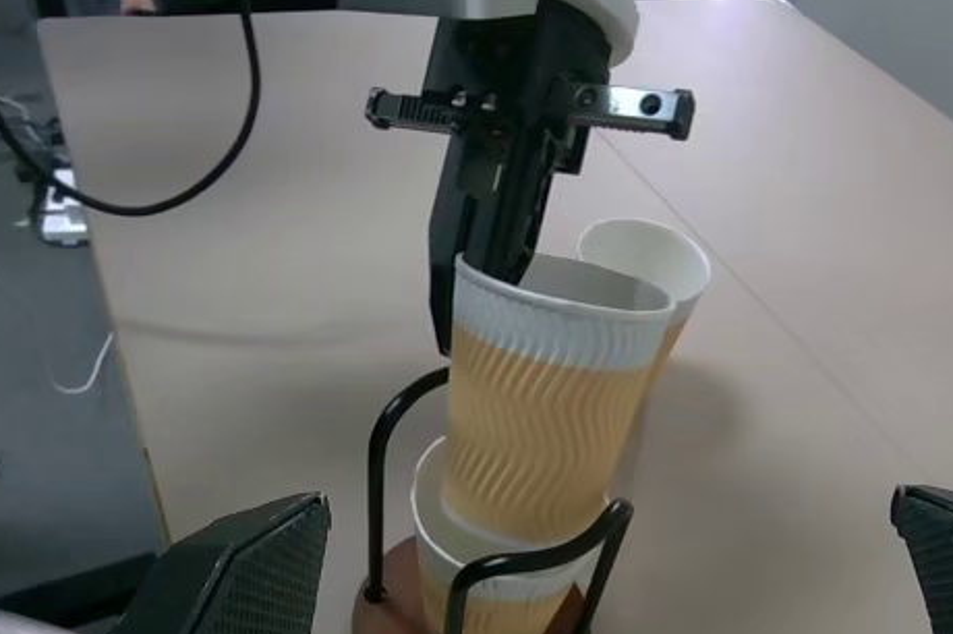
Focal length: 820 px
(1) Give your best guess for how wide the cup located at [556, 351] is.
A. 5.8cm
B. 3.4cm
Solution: A.
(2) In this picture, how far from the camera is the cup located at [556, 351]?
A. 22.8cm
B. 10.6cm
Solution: A.
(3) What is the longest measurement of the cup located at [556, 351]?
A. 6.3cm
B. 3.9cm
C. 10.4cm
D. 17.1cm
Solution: C.
